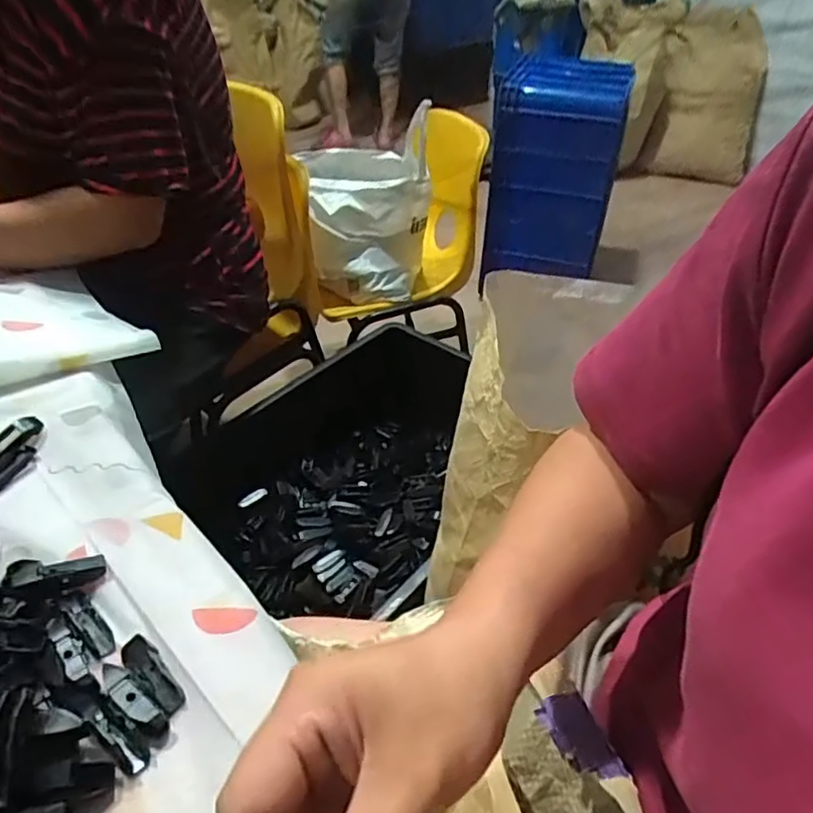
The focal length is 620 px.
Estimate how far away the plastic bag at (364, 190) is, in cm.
122.7
